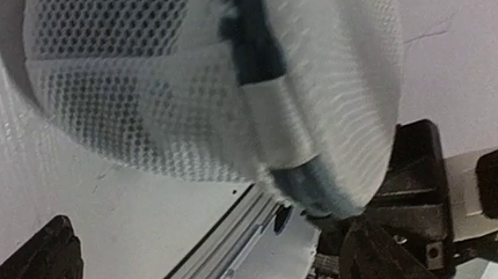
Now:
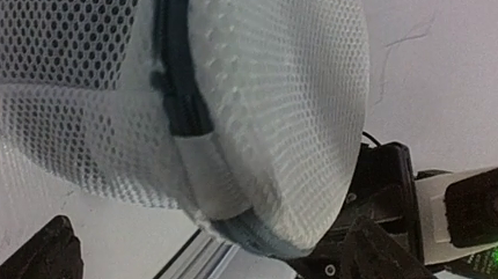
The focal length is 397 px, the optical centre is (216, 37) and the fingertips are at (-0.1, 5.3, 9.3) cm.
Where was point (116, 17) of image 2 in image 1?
out of view
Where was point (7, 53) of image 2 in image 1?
[54, 29]
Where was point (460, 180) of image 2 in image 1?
[491, 151]
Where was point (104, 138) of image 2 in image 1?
[161, 103]
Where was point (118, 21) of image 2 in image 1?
out of view
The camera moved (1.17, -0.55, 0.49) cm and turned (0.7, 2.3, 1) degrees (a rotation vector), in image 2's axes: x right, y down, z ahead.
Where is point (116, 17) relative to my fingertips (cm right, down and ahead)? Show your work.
Match in image 1: out of view, so can't triangulate
Depth ~ 11.0 cm
Right of the camera = (x - centre x) * depth / focal length = (116 - 216) * 11.0 / 397 = -2.8 cm
Down from the camera = (y - centre y) * depth / focal length = (17 - 37) * 11.0 / 397 = -0.6 cm
From the fingertips = (right, down, depth) - fingertips = (-2.8, -0.6, 11.0) - (-0.1, 5.3, 9.3) = (-2.7, -5.9, 1.7) cm
Between the fingers? no
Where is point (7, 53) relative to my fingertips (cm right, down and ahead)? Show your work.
Match in image 1: (54, 29)
Lens distortion: too large to triangulate
Depth ~ 13.3 cm
Right of the camera ~ -7.7 cm
Down from the camera ~ 0.6 cm
From the fingertips = (right, down, depth) - fingertips = (-7.7, 0.6, 13.3) - (-0.1, 5.3, 9.3) = (-7.6, -4.7, 4.0) cm
Between the fingers? no
